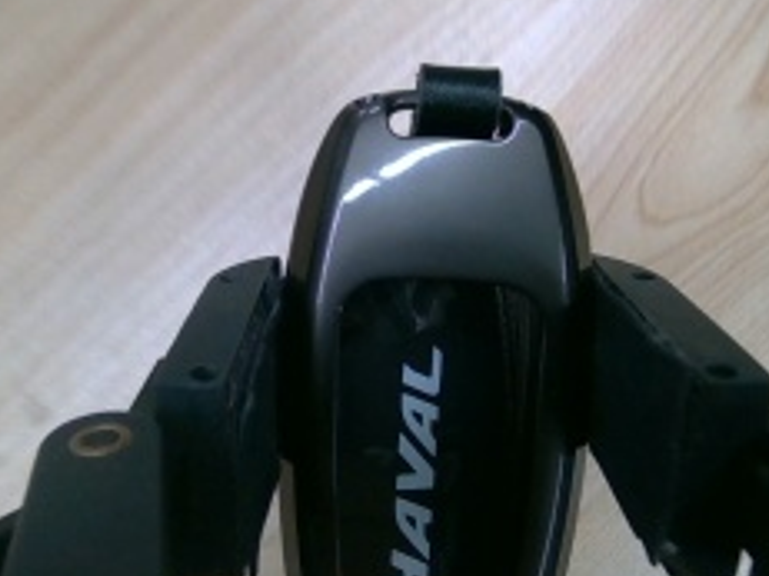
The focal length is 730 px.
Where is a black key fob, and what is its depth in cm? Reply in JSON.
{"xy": [431, 447], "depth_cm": 9.4}
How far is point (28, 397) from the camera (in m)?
0.182
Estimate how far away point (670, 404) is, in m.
0.076
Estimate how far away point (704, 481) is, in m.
0.074
